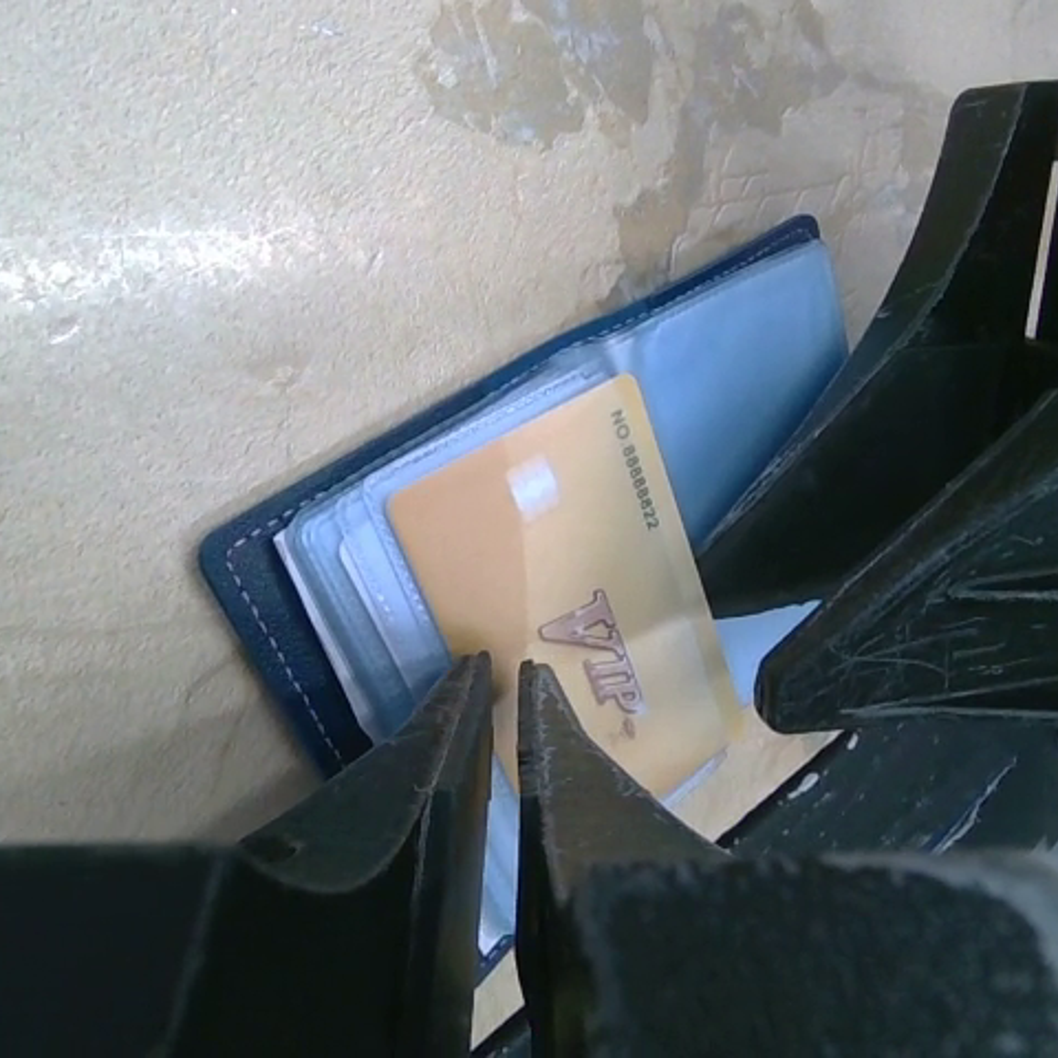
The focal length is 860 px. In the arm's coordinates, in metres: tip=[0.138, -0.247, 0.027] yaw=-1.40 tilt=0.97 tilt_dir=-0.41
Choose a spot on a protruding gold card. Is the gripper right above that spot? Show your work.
Protruding gold card: pixel (558, 596)
Spot straight below the gripper: (450, 660)
Error right in the image ≈ 0.013 m
Error up in the image ≈ 0.013 m
Image right, in the arm's axes = (cos(yaw), sin(yaw)) = (cos(-1.40), sin(-1.40)) = (0.170, -0.985)
Image up, in the arm's axes = (-sin(yaw), cos(yaw)) = (0.985, 0.170)
Move = error right * image right + error up * image up = 0.013 * (0.170, -0.985) + 0.013 * (0.985, 0.170) = (0.015, -0.011) m
Goal = tip + move = (0.138, -0.247) + (0.015, -0.011) = (0.153, -0.258) m
Distance to move = sqrt(0.015^2 + (-0.011)^2) = 0.019 m
Lined up (within 0.02 m)? 0.019 < 0.02, so yes
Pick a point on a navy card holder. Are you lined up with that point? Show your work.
Navy card holder: pixel (270, 578)
Spot straight below the gripper: (450, 660)
Error right in the image ≈ -0.036 m
Error up in the image ≈ 0.019 m
Image right, in the arm's axes = (cos(yaw), sin(yaw)) = (cos(-1.40), sin(-1.40)) = (0.170, -0.985)
Image up, in the arm's axes = (-sin(yaw), cos(yaw)) = (0.985, 0.170)
Move = error right * image right + error up * image up = -0.036 * (0.170, -0.985) + 0.019 * (0.985, 0.170) = (0.013, 0.039) m
Goal = tip + move = (0.138, -0.247) + (0.013, 0.039) = (0.151, -0.208) m
Distance to move = sqrt(0.013^2 + 0.039^2) = 0.041 m
Lined up (within 0.02 m)? 0.041 >= 0.02, so no
